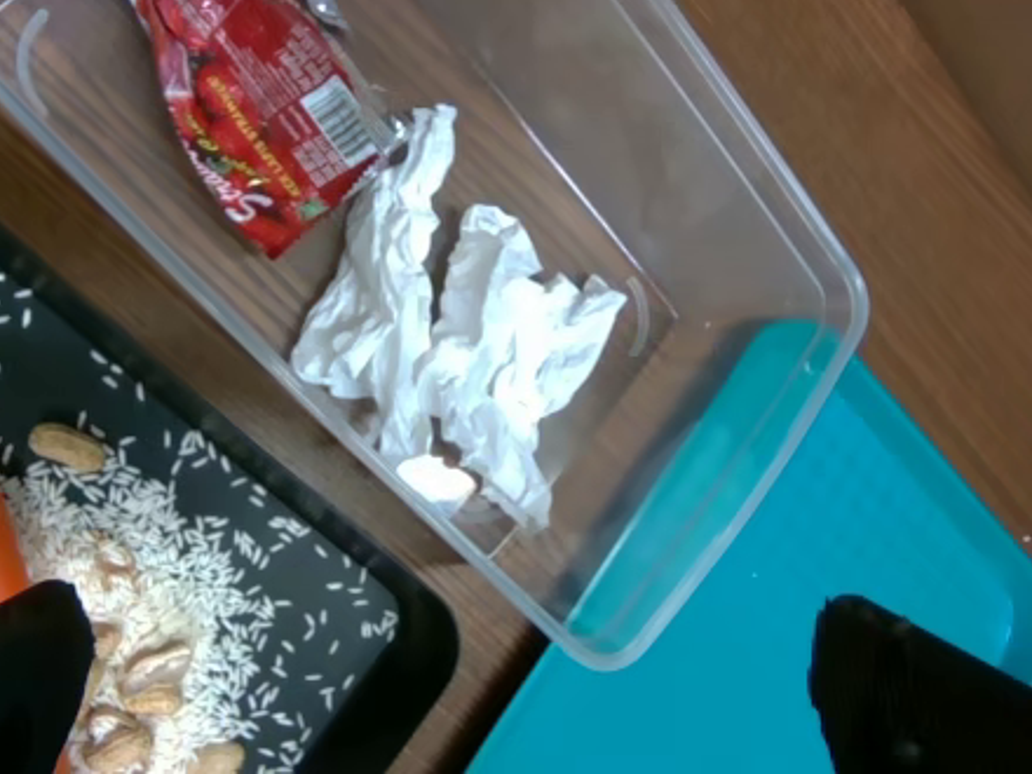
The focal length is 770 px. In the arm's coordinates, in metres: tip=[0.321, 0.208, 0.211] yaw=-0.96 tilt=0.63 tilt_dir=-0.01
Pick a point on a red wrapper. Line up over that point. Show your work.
Red wrapper: at (245, 90)
Where the gripper would land: (228, 462)
Offset right in the picture ~ 0.000 m
Offset up in the picture ~ 0.139 m
Picture right, in the arm's axes = (cos(yaw), sin(yaw)) = (cos(-0.96), sin(-0.96)) = (0.574, -0.819)
Picture up, in the arm's axes = (-sin(yaw), cos(yaw)) = (0.819, 0.574)
Move = offset right * picture right + offset up * picture up = 0.000 * (0.574, -0.819) + 0.139 * (0.819, 0.574) = (0.114, 0.080) m
Target = tip + move = (0.321, 0.208) + (0.114, 0.080) = (0.435, 0.288) m
Length of the move = sqrt(0.114**2 + 0.080**2) = 0.139 m
Already lined up (within 0.02 m)? 0.139 >= 0.02, so no
